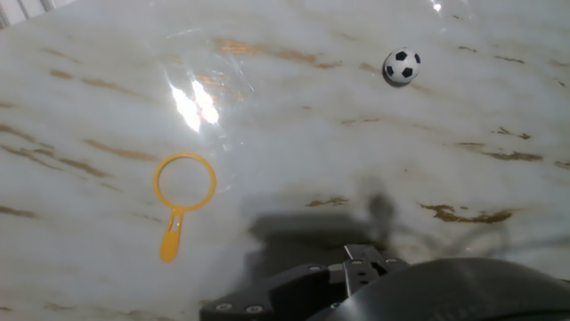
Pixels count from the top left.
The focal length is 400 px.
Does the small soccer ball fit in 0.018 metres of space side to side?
No
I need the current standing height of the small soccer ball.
0.032 metres
